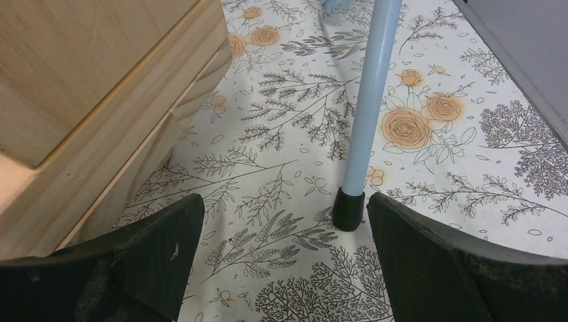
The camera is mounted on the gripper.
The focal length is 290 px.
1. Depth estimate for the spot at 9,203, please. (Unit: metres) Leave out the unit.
0.076
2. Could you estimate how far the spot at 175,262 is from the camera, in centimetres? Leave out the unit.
11.3
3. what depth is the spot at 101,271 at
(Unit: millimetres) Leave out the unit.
69
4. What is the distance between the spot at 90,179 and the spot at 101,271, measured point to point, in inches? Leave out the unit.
1.6
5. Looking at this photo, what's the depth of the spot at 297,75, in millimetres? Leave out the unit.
259
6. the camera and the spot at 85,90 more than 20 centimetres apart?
No
